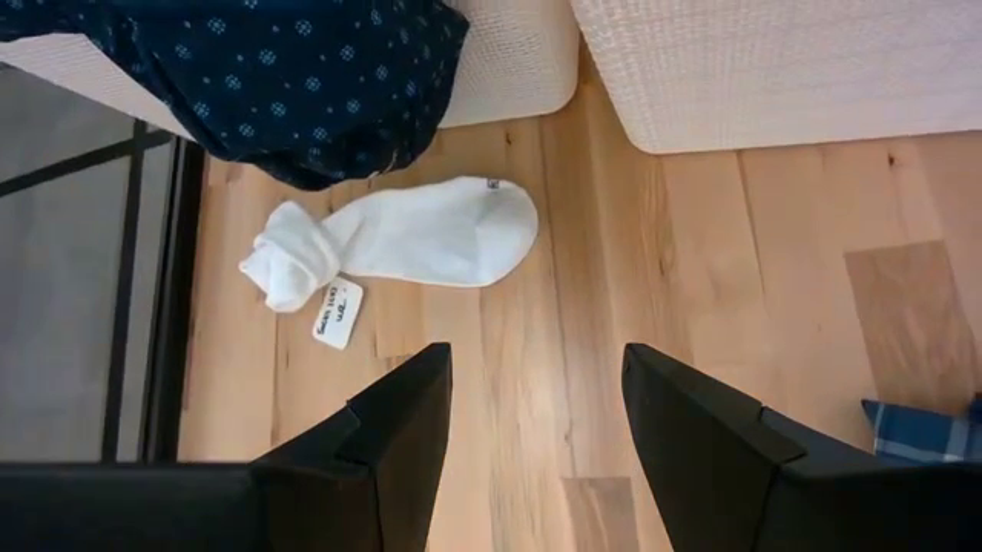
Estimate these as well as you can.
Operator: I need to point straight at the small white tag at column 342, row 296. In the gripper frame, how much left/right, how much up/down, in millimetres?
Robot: The gripper should go 127 millimetres left and 86 millimetres down.
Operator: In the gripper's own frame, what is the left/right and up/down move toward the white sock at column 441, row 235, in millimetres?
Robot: The alignment correction needed for the white sock at column 441, row 235 in gripper coordinates is 50 millimetres left and 37 millimetres down.
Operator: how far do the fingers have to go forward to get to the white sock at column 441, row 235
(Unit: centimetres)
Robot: 25.4 centimetres.
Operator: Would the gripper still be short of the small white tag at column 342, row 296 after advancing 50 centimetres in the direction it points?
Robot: Nope
